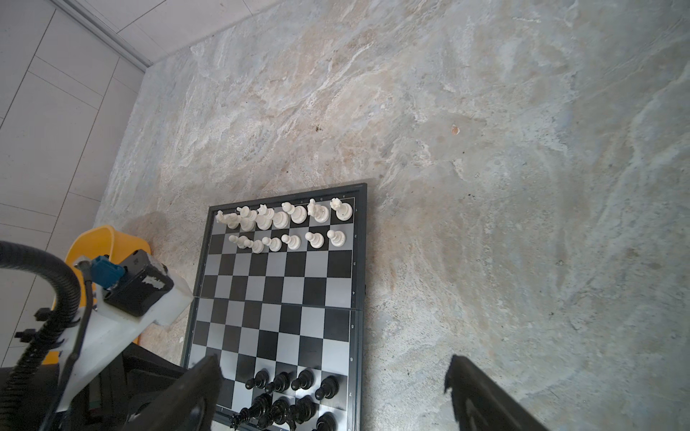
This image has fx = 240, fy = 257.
The white chessmen located at (343, 208) is on the left or the right of the end effector? Use a full sentence.
Relative to the end effector, the white chessmen located at (343, 208) falls on the right.

The chessboard located at (276, 310) is on the left or the right of the end effector? Use a full sentence.
Relative to the end effector, the chessboard located at (276, 310) falls on the left.

find the forward offset of the white chessmen located at (343, 208) from the fingertips along the approach axis
(Unit: centimeters) Roughly is fine. Use a full sentence.
The white chessmen located at (343, 208) lies ahead of the gripper tips, along the gripper axis, by 18cm.

